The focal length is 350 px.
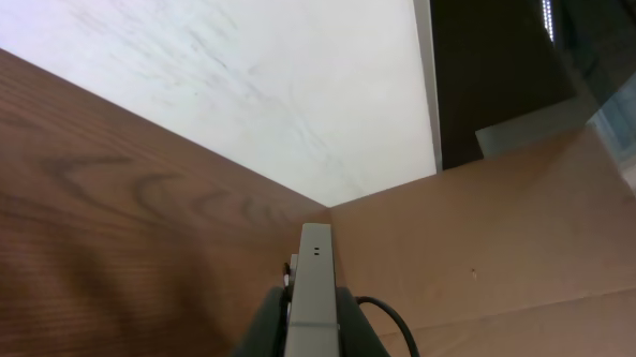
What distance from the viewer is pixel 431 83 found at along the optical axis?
1.801 feet

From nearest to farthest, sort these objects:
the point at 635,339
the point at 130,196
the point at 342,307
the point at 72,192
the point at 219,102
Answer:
the point at 342,307
the point at 72,192
the point at 130,196
the point at 219,102
the point at 635,339

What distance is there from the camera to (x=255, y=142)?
23.41 inches

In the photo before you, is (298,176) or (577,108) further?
(577,108)

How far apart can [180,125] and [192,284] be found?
0.22 m

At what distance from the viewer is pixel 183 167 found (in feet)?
1.63

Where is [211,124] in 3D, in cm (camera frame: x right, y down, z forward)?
(-15.6, -7.9, 50.8)

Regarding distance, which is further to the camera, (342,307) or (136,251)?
(136,251)

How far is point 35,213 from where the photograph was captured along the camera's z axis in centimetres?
28.5

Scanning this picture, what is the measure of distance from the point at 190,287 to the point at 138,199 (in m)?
0.13

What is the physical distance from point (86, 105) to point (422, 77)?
1.449 ft

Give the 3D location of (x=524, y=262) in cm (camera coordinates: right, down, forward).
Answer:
(54.4, 22.0, 91.7)

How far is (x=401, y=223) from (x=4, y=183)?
943 mm

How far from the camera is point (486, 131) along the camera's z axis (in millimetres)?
1036

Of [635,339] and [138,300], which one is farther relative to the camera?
[635,339]

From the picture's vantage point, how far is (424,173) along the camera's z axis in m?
1.03

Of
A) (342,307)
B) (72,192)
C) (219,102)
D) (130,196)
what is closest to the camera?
(342,307)

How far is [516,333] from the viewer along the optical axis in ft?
2.90

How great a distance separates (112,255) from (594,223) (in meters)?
1.06

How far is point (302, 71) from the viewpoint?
0.44 metres

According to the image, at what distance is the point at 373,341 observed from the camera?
0.213 feet

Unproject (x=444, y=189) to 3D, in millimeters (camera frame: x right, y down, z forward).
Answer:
(374, 32, 1036)

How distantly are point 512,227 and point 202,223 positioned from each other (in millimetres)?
829
